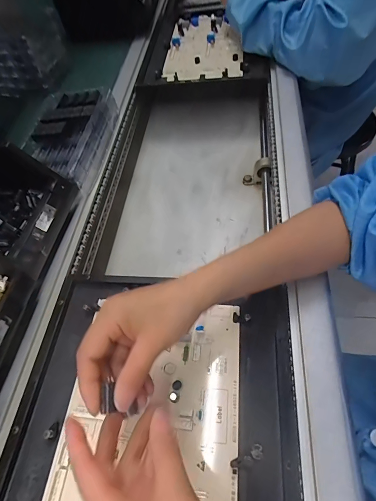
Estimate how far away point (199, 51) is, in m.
0.698
